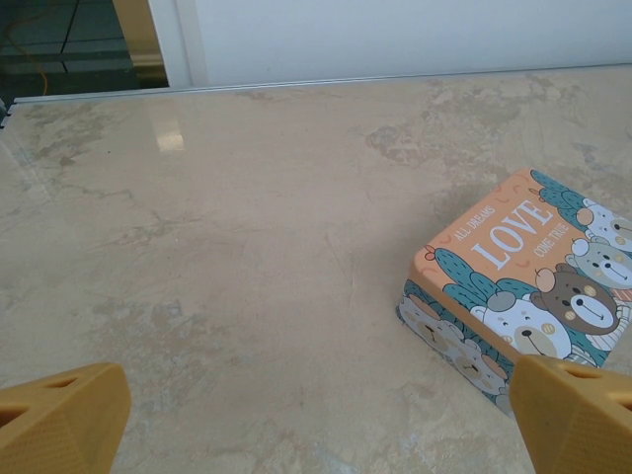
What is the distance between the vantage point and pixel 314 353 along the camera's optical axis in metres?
0.30

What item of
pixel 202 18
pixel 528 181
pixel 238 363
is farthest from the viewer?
pixel 202 18

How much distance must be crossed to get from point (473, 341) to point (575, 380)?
0.20 meters

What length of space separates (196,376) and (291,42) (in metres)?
0.54

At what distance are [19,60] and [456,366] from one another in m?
2.65

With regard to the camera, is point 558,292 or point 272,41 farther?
point 272,41

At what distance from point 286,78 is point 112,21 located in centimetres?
222.9

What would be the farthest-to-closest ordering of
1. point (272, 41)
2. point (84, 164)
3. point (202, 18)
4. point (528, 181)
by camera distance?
point (272, 41) → point (202, 18) → point (84, 164) → point (528, 181)

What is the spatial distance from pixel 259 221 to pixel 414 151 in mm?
219

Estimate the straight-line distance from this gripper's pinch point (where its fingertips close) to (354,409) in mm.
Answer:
209

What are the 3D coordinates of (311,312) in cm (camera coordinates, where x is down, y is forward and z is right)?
(6.6, 32.9, 0.0)

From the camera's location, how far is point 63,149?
1.503ft

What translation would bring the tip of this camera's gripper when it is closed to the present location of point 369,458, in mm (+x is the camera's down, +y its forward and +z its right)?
(117, 165, 38)

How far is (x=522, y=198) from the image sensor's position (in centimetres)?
32.4

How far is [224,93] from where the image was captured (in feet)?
1.81

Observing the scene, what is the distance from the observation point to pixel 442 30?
643mm

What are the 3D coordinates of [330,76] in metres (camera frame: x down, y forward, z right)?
(-0.277, 0.673, 0.032)

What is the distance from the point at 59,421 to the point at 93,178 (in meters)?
0.42

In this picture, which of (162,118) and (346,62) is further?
(346,62)

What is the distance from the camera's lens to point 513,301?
257 millimetres

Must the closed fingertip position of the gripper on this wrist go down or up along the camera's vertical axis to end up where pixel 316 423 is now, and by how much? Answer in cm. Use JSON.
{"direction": "down", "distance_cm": 9.9}

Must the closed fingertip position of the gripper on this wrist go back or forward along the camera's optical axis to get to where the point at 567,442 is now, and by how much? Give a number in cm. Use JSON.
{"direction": "back", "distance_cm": 1.9}

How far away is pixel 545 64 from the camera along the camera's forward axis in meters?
0.73

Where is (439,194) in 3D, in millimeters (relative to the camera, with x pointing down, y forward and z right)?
(-45, 431, 143)

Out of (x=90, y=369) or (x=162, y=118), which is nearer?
(x=90, y=369)

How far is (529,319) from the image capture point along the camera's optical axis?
24.9 cm

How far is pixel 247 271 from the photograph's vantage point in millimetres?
354
